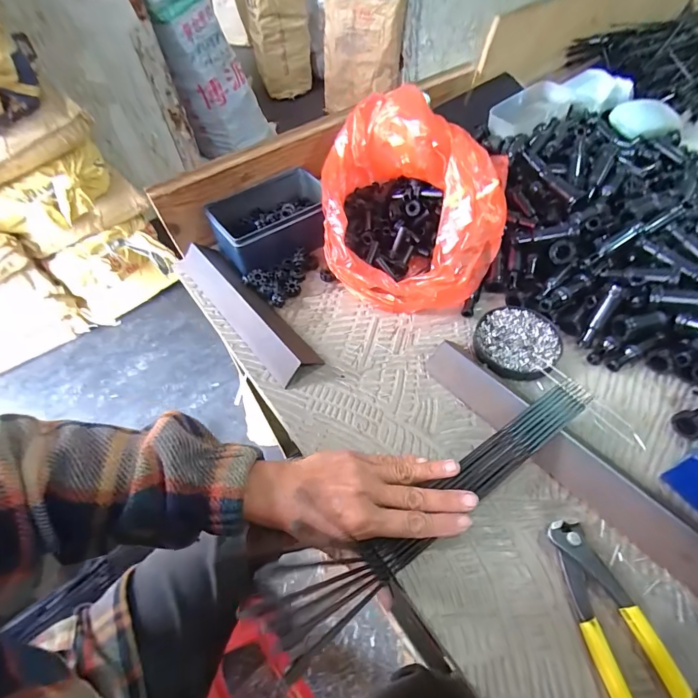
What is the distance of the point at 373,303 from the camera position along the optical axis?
1.480 feet

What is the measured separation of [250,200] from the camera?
52.9 centimetres

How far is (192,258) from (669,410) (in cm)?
54.7

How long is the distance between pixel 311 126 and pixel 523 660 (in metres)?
0.593

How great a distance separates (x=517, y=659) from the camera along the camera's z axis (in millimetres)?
262

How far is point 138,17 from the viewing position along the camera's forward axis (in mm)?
1722

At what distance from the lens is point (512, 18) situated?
0.585m

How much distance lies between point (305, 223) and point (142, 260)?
1.341 m

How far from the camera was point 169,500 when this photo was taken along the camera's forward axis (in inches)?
11.32

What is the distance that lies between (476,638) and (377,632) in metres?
0.811

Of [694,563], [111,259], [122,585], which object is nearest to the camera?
[694,563]

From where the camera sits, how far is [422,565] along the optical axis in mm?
297

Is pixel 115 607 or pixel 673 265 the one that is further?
pixel 115 607

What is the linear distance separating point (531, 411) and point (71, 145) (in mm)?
1603

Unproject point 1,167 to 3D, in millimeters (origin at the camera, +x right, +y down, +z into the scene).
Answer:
(-1025, -535, 1164)

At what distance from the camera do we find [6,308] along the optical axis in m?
1.424

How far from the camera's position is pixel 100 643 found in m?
0.419

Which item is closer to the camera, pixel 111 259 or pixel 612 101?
pixel 612 101

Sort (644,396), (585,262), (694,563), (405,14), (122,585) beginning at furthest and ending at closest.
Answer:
(405,14), (122,585), (585,262), (644,396), (694,563)

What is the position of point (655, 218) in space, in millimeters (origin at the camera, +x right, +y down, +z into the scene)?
(338, -143, 435)

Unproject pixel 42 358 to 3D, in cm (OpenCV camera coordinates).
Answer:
(-120.7, 3.6, 155.2)

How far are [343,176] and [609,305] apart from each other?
32.5cm

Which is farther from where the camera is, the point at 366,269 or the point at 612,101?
the point at 612,101
